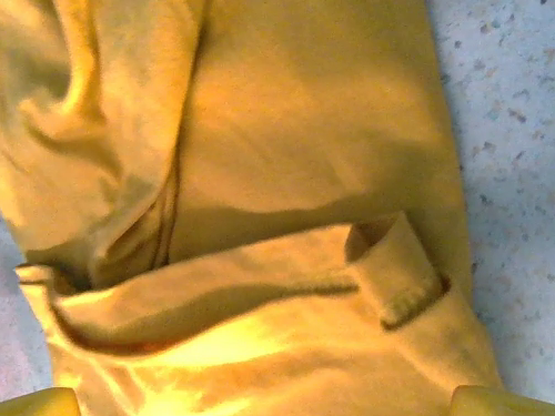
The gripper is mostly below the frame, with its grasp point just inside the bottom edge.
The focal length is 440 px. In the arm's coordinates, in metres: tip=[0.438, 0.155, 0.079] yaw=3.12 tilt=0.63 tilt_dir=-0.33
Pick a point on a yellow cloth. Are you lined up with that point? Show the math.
Yellow cloth: pixel (207, 128)
Spot straight below the gripper: (356, 324)
Gap right in the image: about -0.063 m
Gap up in the image: about 0.059 m
Image right, in the arm's axes = (cos(yaw), sin(yaw)) = (cos(3.12), sin(3.12)) = (-1.000, 0.022)
Image up, in the arm's axes = (-sin(yaw), cos(yaw)) = (-0.022, -1.000)
Move = gap right * image right + gap up * image up = -0.063 * (-1.000, 0.022) + 0.059 * (-0.022, -1.000) = (0.062, -0.060) m
Goal = tip + move = (0.438, 0.155) + (0.062, -0.060) = (0.500, 0.095) m
Distance to move = sqrt(0.062^2 + (-0.060)^2) = 0.086 m
Lined up (within 0.02 m)? 0.086 >= 0.02, so no
